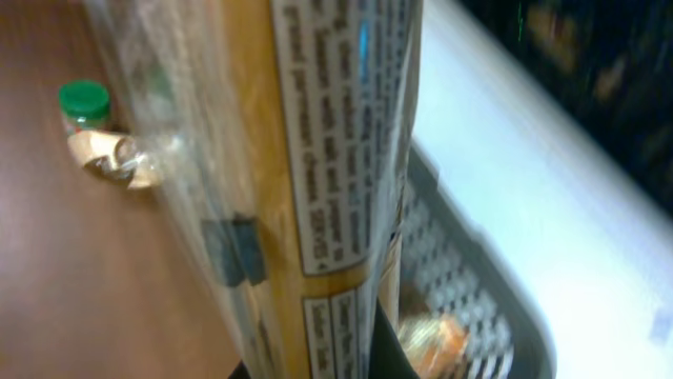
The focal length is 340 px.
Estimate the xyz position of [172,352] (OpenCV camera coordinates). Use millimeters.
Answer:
(-222, 227, 470)

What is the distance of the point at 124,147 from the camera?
0.55 m

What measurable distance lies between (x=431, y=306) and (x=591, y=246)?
27.6 cm

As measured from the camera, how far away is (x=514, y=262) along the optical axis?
534mm

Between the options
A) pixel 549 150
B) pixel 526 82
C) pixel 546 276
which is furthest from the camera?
pixel 526 82

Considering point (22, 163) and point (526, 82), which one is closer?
point (22, 163)

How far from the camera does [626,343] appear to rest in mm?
455

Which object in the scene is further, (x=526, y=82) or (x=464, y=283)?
(x=526, y=82)

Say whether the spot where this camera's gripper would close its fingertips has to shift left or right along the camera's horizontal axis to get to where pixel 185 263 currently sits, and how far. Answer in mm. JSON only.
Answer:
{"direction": "left", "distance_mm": 236}

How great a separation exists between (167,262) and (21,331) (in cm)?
18.0

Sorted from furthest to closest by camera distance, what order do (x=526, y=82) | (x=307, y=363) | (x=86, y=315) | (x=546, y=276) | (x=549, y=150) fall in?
(x=526, y=82)
(x=549, y=150)
(x=546, y=276)
(x=86, y=315)
(x=307, y=363)

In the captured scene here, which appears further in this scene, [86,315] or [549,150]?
[549,150]

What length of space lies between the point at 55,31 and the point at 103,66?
0.419ft

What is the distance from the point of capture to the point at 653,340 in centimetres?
45.3

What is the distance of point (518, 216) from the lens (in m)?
0.56

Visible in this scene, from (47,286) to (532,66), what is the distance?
0.96 metres

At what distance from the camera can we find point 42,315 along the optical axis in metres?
0.44

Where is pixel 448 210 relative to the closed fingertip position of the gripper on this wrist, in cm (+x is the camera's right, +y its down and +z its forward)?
(16.1, -0.4, 38.2)

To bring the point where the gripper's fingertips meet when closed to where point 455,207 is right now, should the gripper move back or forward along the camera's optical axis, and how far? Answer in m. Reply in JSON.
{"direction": "forward", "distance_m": 0.383}

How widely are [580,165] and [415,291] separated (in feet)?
1.28

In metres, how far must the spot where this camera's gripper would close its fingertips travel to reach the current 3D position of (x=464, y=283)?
0.42

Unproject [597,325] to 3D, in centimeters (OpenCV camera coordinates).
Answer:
(37.4, 19.4, 47.7)

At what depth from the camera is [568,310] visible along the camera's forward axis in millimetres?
500

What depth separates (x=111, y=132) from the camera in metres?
0.62

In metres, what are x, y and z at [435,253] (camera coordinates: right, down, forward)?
(0.147, 0.093, 0.489)

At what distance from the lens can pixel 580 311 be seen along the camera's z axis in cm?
49.2

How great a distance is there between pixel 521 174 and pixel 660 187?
9.82 inches
